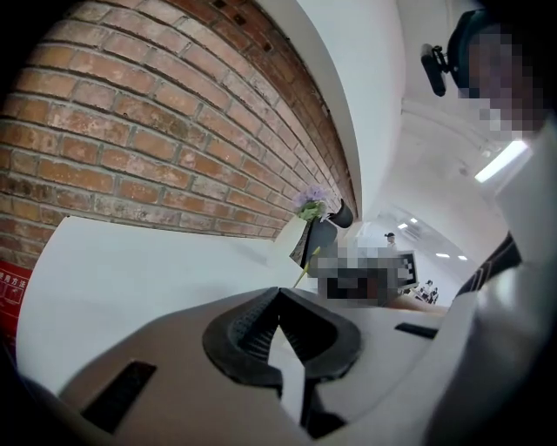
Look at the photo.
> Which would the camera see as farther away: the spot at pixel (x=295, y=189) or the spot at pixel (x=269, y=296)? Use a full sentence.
Between the spot at pixel (x=295, y=189) and the spot at pixel (x=269, y=296), the more distant from the lens is the spot at pixel (x=295, y=189).
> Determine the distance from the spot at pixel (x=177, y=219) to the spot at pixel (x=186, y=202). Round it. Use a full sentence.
Taking depth into account, the spot at pixel (x=177, y=219) and the spot at pixel (x=186, y=202) are 0.06 m apart.
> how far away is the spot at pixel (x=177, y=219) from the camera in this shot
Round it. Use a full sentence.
The camera is separated from the spot at pixel (x=177, y=219) by 0.34 m.
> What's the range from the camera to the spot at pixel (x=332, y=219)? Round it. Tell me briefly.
The depth of the spot at pixel (x=332, y=219) is 0.88 m.
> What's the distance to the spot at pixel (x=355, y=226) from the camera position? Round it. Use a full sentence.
The spot at pixel (x=355, y=226) appears at a camera distance of 2.62 m.
